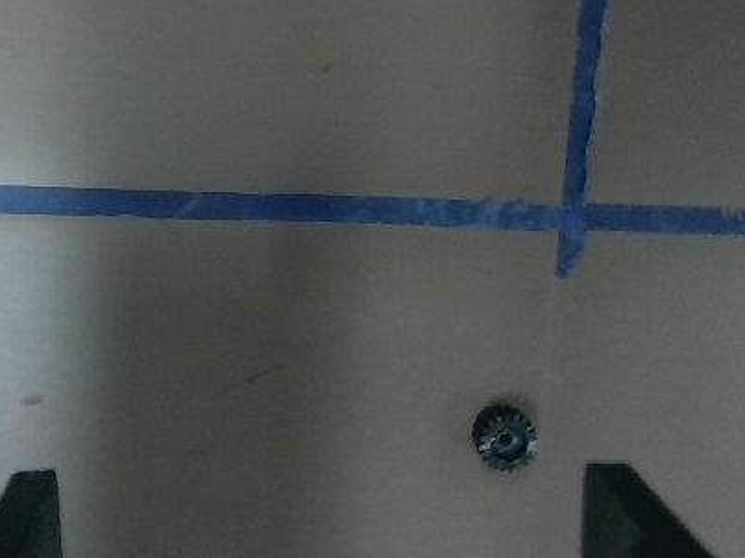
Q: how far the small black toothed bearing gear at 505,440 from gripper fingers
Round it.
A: The gap from the gripper tips to the small black toothed bearing gear at 505,440 is around 18 cm.
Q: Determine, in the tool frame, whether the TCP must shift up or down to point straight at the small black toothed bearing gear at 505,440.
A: For pointing at the small black toothed bearing gear at 505,440, the required vertical shift in the gripper's own frame is down.
